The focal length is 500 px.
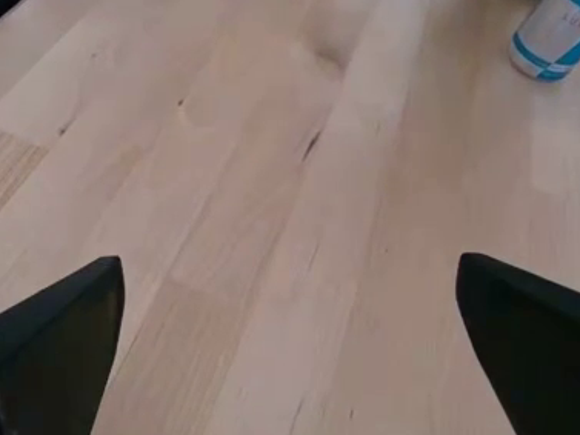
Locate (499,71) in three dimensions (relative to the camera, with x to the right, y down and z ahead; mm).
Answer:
(164, -116, 409)

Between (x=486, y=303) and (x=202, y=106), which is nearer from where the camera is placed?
(x=486, y=303)

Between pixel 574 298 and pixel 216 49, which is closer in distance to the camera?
pixel 574 298

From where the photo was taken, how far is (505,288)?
95 mm

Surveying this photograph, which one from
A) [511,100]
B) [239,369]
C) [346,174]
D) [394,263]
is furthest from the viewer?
[511,100]

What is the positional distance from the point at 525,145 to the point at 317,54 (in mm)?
160

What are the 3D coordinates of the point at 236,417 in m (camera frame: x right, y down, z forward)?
(-0.024, 0.087, 0.221)

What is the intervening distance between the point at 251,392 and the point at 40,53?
0.247m

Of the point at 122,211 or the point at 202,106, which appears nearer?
the point at 122,211

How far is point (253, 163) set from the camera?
299 mm

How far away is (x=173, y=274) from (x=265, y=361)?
0.203 feet

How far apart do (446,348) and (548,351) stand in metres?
0.190

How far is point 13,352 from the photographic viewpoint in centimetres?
6.4

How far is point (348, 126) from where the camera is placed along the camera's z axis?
33.5 cm

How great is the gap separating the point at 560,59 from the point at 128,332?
1.239 ft

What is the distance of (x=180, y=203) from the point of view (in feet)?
0.892

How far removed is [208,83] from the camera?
0.326 meters

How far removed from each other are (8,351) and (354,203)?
0.251 metres

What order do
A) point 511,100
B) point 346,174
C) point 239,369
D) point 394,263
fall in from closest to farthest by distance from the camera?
point 239,369 → point 394,263 → point 346,174 → point 511,100

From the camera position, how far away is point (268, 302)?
254 mm

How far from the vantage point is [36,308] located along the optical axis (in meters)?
0.078

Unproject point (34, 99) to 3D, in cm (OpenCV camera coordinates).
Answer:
(-15.4, -7.1, 28.5)

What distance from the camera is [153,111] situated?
0.990 ft
